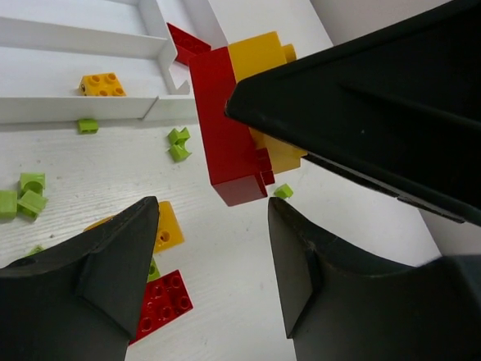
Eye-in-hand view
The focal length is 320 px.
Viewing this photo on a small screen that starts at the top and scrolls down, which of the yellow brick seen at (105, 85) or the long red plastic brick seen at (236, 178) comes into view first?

the yellow brick

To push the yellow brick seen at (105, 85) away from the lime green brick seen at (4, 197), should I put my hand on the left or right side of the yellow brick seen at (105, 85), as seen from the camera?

left

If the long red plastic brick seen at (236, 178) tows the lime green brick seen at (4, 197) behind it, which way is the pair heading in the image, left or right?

right

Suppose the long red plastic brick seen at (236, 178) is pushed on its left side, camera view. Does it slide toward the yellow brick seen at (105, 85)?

no

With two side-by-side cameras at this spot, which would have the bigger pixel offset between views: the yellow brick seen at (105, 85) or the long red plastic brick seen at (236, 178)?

the long red plastic brick

